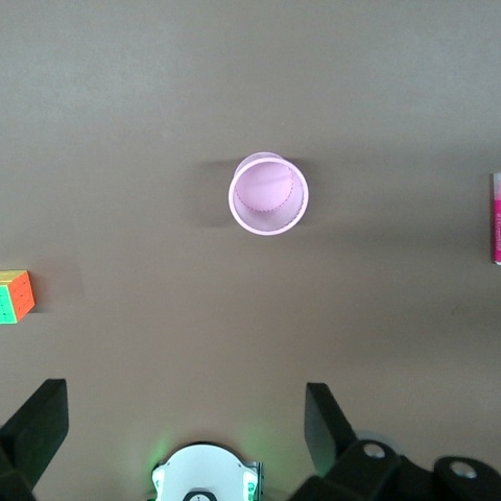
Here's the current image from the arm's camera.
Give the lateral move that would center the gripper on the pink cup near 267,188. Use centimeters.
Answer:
Right by 8.5 centimeters.
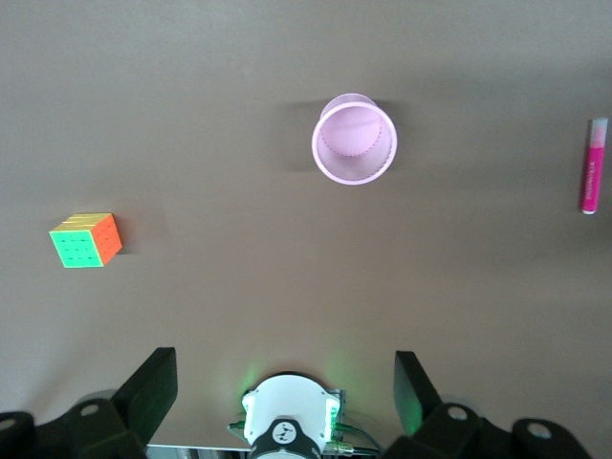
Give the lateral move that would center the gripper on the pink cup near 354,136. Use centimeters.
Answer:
Right by 6.9 centimeters.
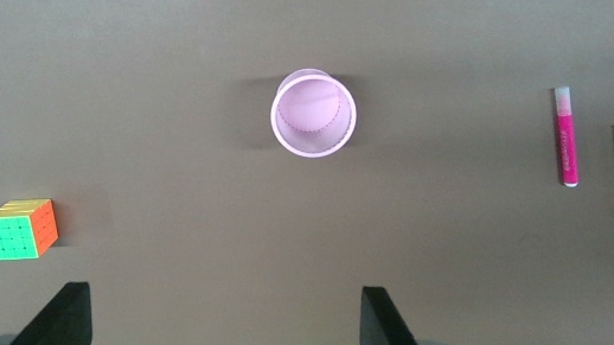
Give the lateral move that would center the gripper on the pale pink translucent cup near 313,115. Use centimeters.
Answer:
Right by 8.4 centimeters.
